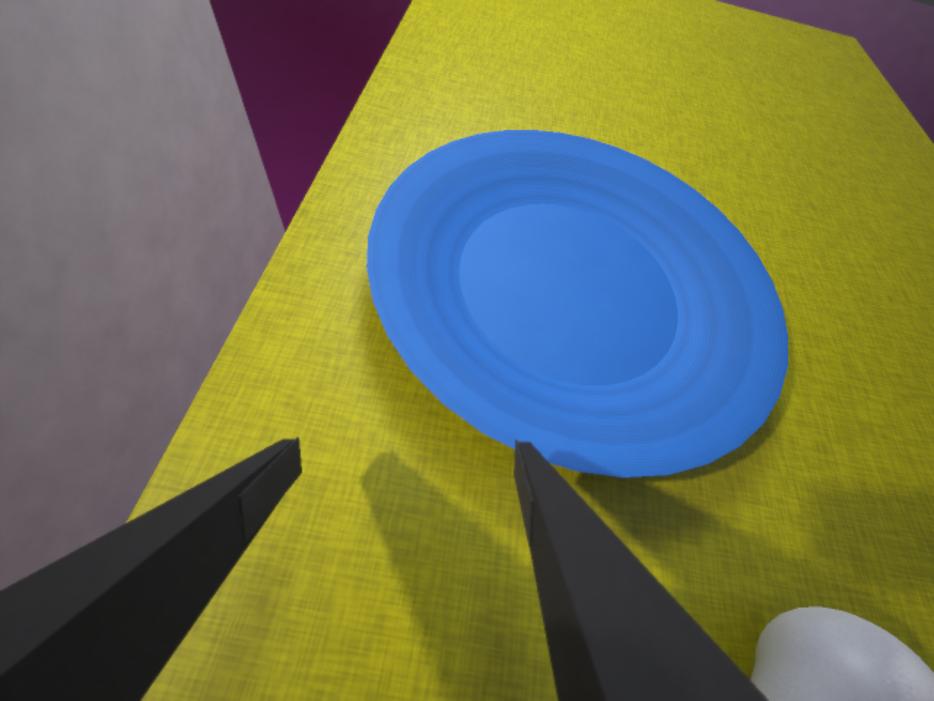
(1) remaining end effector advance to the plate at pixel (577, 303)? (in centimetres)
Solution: 9.4 cm
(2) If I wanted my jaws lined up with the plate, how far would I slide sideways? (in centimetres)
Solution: right: 8.0 cm
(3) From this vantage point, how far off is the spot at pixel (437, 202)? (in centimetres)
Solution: 22.6 cm
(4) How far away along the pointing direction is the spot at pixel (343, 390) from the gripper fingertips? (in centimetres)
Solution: 4.5 cm
